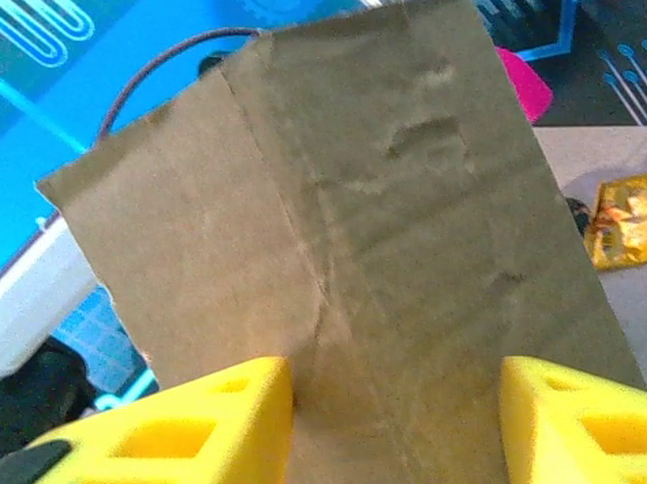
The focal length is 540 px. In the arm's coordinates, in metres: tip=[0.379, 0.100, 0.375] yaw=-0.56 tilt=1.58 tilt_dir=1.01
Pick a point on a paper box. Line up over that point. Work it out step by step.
Paper box: pixel (385, 235)
Spot straight below the gripper: (394, 383)
Error right in the image ~ 0.015 m
Error up in the image ~ 0.010 m
Image right, in the arm's axes = (cos(yaw), sin(yaw)) = (cos(-0.56), sin(-0.56)) = (0.847, -0.531)
Image up, in the arm's axes = (-sin(yaw), cos(yaw)) = (0.531, 0.847)
Move = error right * image right + error up * image up = 0.015 * (0.847, -0.531) + 0.010 * (0.531, 0.847) = (0.018, 0.001) m
New position = tip + move = (0.379, 0.100) + (0.018, 0.001) = (0.397, 0.101) m
Distance to move = sqrt(0.018**2 + 0.001**2) = 0.018 m
Lined up before the move (within 0.02 m)? 0.018 < 0.02, so yes
